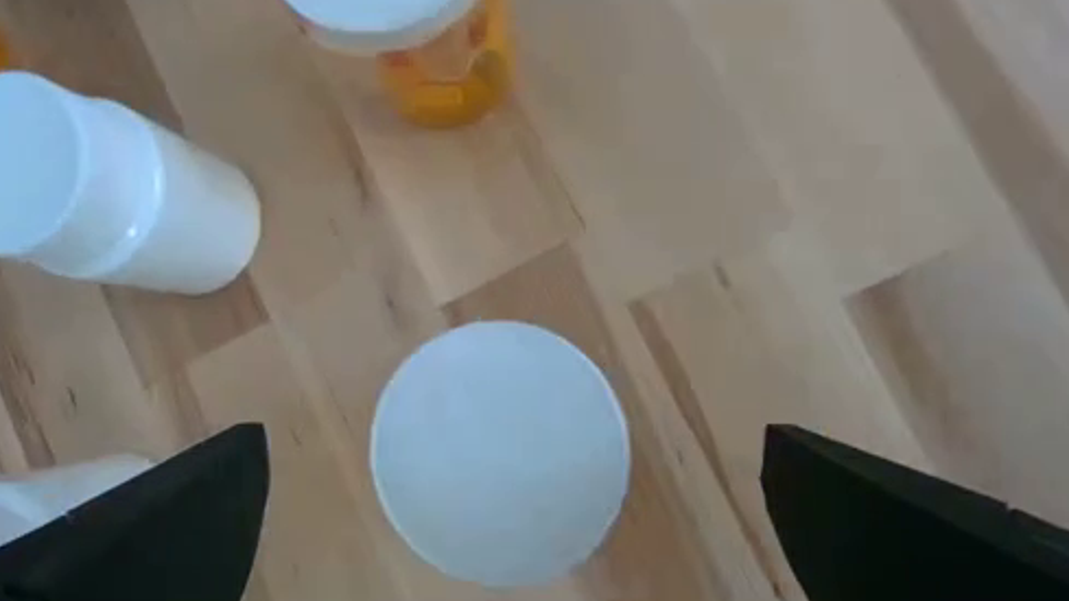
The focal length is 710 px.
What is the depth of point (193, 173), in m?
0.166
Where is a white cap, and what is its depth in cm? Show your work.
Location: (501, 440)
Edges: (499, 322), (499, 584)
Size in pixels = 584 - 322 = 262 px
Real size ≈ 4.4 cm
Distance from the camera = focal length · real size / size in pixels = 710 · 4.4 / 262 = 11.9 cm
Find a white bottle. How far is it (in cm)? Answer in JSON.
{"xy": [75, 189], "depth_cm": 13.1}
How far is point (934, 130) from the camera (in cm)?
17.0
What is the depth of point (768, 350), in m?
0.175
